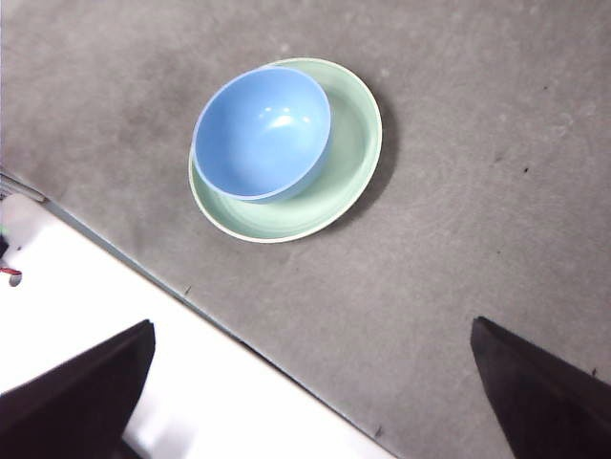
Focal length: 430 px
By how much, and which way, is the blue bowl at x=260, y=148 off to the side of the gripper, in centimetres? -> Maybe 5.4 centimetres to the left.
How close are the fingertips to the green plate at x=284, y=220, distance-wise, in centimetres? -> roughly 29.4 centimetres
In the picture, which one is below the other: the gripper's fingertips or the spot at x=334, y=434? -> The spot at x=334, y=434 appears below the gripper's fingertips in the picture.
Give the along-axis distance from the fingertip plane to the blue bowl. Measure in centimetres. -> The blue bowl: 33.4 centimetres.
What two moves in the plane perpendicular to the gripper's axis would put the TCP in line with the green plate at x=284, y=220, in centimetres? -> You'd move 2.7 centimetres to the left and 7.1 centimetres down.
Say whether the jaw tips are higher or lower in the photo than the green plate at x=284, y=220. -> The jaw tips are lower in the photo.
